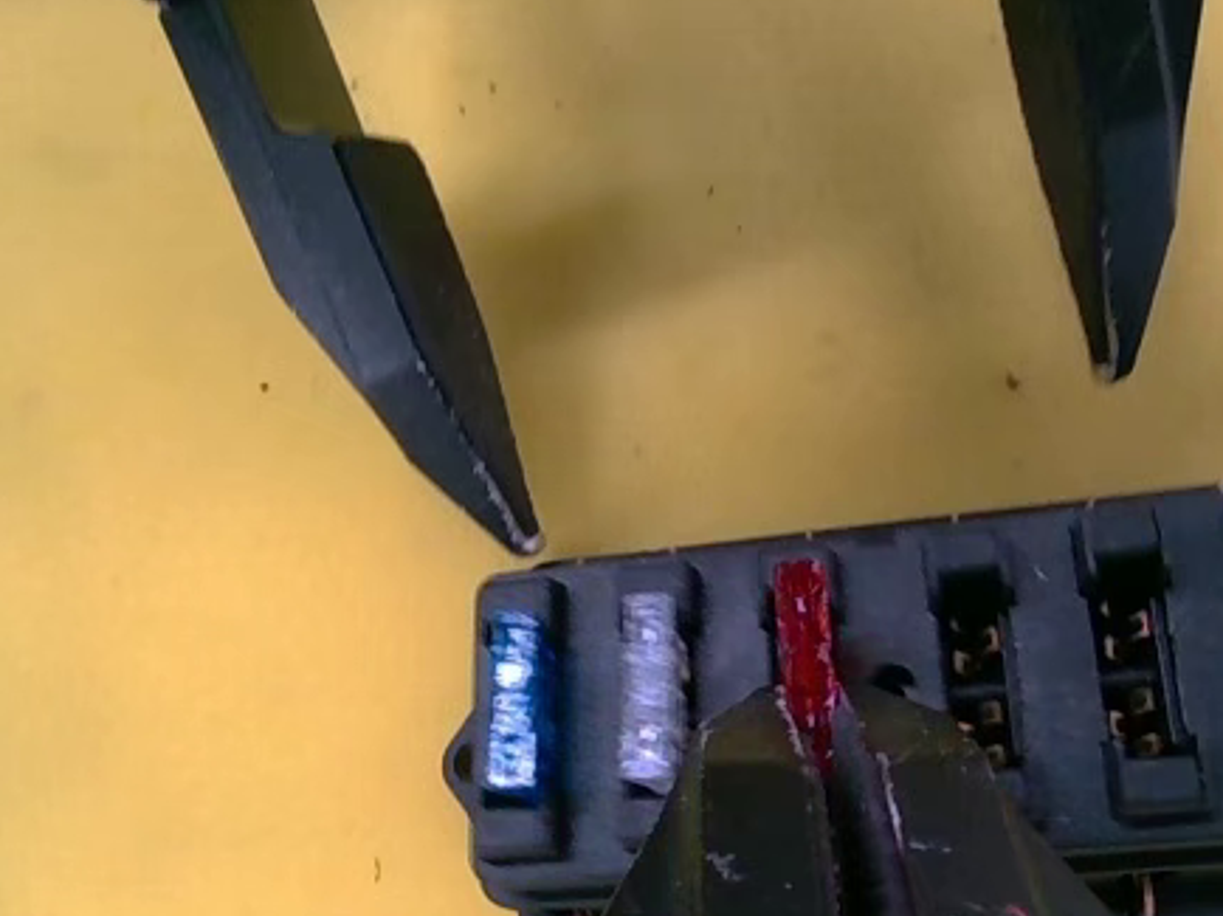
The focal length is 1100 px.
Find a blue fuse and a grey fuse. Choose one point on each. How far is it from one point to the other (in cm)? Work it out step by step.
Blue fuse: pixel (522, 731), depth ≈ 11.7 cm
Grey fuse: pixel (652, 658), depth ≈ 11.8 cm
Difference across the image ≈ 1.6 cm
Depth difference = 11.8 - 11.7 = 0.1 cm
Straight-line distance = √(difference across the image² + depth difference²) = √(1.6² + 0.1²) = 1.6 cm
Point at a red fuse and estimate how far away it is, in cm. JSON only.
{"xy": [804, 604], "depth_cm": 10.9}
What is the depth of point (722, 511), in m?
0.15
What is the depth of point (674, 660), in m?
0.12
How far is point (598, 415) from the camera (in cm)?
15.2
